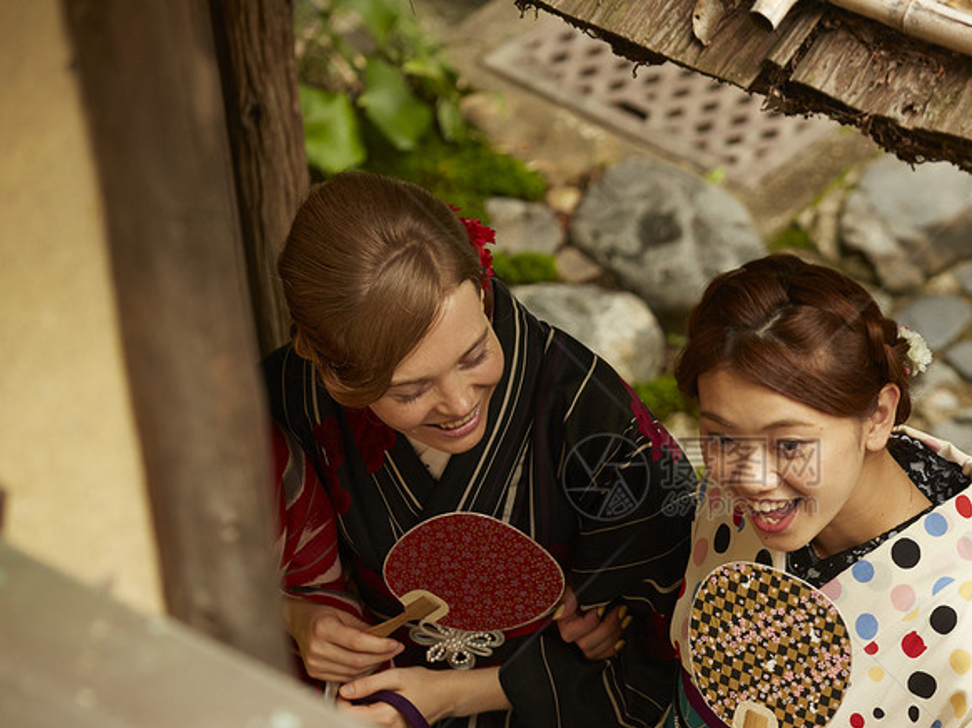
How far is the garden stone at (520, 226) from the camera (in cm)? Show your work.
Edges: (489, 225), (564, 225)
True size ~ 34.9 cm
Size in pixels = 564 - 489 = 75 px
Focal length ~ 1450 px
Distance = focal length * true size / size in pixels = 1450 * 34.9 / 75 = 674.7 cm
